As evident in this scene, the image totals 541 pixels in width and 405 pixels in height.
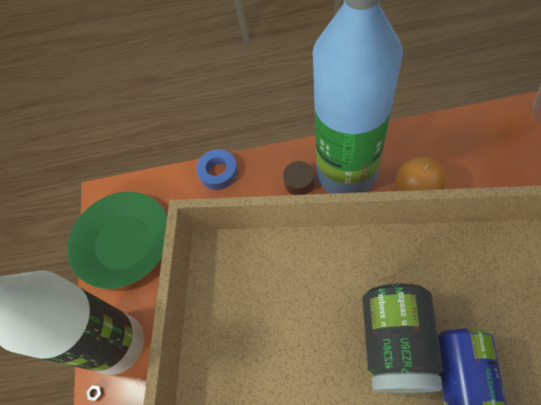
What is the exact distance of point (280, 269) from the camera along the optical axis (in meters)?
0.592

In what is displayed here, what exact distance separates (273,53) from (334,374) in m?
1.558

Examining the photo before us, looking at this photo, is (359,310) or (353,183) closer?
(359,310)

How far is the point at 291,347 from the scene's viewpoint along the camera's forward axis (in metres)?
0.545

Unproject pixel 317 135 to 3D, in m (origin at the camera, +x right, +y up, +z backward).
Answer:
(0.058, 0.083, -0.549)

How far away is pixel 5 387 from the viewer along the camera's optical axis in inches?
53.29

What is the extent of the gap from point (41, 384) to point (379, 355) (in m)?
1.258

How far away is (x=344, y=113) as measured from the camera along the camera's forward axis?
0.465 metres

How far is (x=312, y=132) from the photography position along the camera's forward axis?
5.416 feet

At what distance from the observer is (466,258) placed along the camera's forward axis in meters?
0.571

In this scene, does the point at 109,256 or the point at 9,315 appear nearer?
the point at 9,315

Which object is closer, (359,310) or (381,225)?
(359,310)

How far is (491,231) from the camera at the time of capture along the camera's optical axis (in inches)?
22.96

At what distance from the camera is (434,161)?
58.2cm

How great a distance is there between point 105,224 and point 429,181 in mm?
455

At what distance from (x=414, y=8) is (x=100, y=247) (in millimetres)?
1738

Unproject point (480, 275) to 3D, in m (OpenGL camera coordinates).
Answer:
(0.264, -0.092, -0.559)
